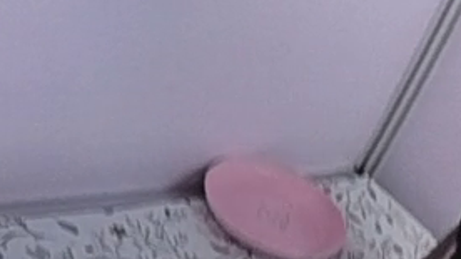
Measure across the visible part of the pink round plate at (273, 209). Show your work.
True span ≈ 19.8 cm
Edge pixels: (205, 176), (341, 244)
Apparent span = √((341 − 205)² + (244 − 176)²) = 152 px
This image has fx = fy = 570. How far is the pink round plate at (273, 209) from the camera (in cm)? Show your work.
Depth = focal length × true span ÷ apparent span = 570 × 19.8 ÷ 152 = 74.2 cm
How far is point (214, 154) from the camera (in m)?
0.76
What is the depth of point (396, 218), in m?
0.88
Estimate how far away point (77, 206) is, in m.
0.62
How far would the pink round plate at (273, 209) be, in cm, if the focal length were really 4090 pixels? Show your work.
Depth = focal length × true span ÷ apparent span = 4090 × 19.8 ÷ 152 = 532.8 cm
